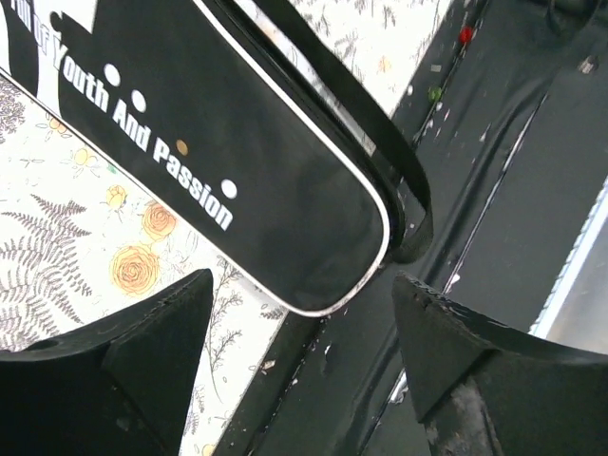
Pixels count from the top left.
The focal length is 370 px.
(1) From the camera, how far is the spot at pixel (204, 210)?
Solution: It's about 0.240 metres away.
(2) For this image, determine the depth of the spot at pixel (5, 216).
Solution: It's roughly 0.286 metres from the lens.
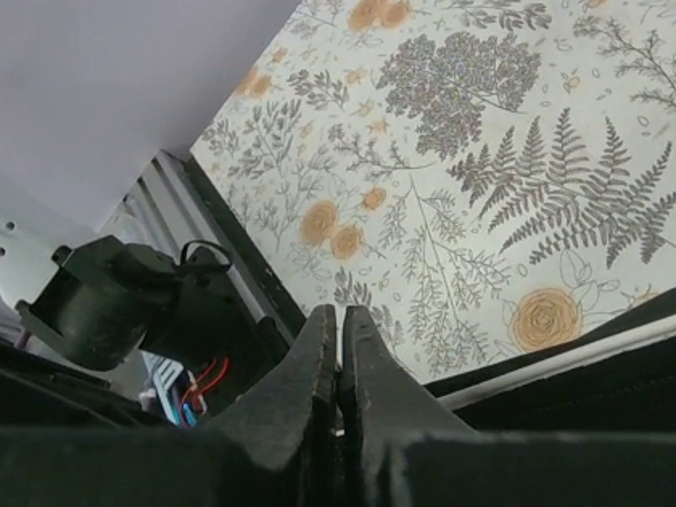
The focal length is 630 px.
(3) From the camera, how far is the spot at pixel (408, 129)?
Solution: It's about 0.483 metres away.
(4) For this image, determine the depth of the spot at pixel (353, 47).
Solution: It's roughly 0.576 metres from the lens.
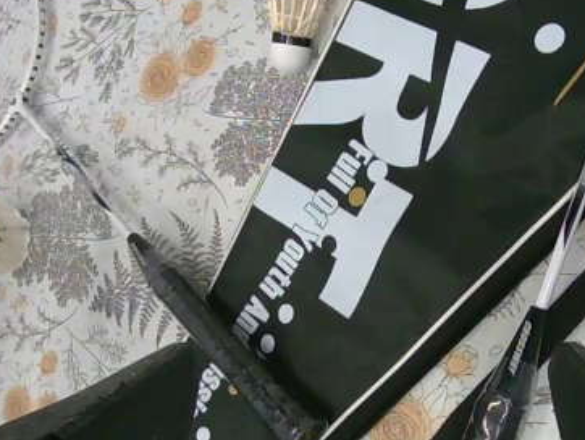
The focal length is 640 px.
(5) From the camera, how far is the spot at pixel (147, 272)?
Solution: It's about 0.447 metres away.
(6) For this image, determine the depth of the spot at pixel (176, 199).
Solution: It's roughly 0.487 metres from the lens.
